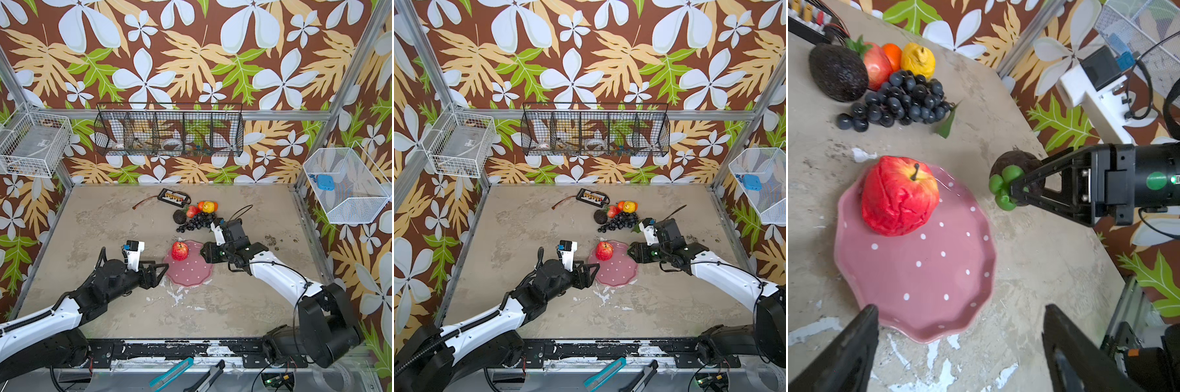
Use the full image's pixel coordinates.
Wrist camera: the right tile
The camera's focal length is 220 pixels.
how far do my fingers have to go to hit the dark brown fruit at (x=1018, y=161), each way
right 0.062 metres; up 0.009 metres; forward 0.166 metres
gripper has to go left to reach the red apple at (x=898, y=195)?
yes
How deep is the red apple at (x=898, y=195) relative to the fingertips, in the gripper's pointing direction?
0.105 metres
